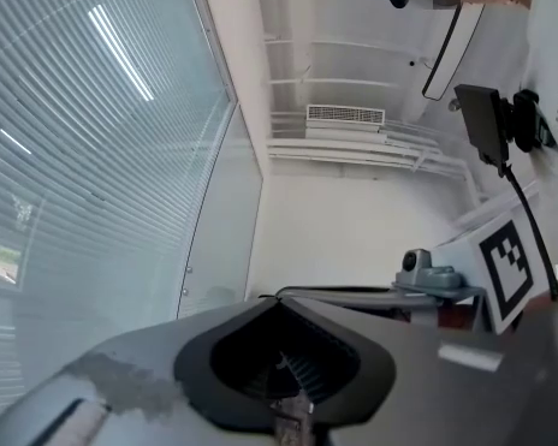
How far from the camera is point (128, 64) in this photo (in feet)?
1.03

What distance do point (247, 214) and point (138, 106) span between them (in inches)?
53.85

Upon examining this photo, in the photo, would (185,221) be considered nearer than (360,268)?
Yes

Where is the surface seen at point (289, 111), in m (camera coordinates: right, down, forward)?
(0.143, -1.475, 2.127)

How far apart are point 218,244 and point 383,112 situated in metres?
2.15

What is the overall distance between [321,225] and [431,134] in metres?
2.14

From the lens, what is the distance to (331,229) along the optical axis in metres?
2.19

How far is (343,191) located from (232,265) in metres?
1.71

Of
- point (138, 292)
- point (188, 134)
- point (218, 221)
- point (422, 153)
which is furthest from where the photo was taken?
point (422, 153)

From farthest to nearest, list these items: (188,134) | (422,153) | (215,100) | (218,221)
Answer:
(422,153) → (218,221) → (215,100) → (188,134)

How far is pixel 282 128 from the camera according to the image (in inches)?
86.11

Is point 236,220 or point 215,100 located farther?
point 236,220

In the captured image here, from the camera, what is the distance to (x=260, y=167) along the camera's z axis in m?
2.03

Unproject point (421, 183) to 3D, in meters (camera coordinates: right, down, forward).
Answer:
(2.235, -0.572, 2.386)

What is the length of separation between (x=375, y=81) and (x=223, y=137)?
1975 millimetres

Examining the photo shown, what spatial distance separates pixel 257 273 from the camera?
6.714 ft

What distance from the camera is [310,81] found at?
147.7 cm

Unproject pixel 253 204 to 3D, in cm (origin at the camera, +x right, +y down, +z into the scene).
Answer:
(-27.9, -19.3, 193.9)

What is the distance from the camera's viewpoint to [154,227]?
59.3 centimetres

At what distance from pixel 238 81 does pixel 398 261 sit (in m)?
2.56

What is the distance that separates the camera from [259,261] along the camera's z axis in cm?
208.3

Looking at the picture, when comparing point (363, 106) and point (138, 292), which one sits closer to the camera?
point (138, 292)

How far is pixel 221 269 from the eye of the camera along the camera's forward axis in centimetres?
124.3
